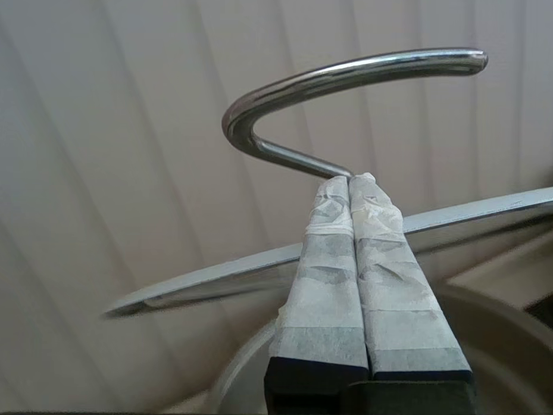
- From the camera's viewpoint, is pixel (484,133) closer in than pixel (143,250)? Reply YES or NO.
- NO
- How much extra distance from the camera does pixel (121,391) have compared with pixel (76,221)?
- It's 3.7 inches farther away.
- Please report the distance between the lens and pixel (41,212).
- 14.5 inches, roughly.
- Pixel (152,396) — depth?
- 19.3 inches from the camera.
- How far is pixel (499,164) from where the picture was taken?
- 20.0 inches.
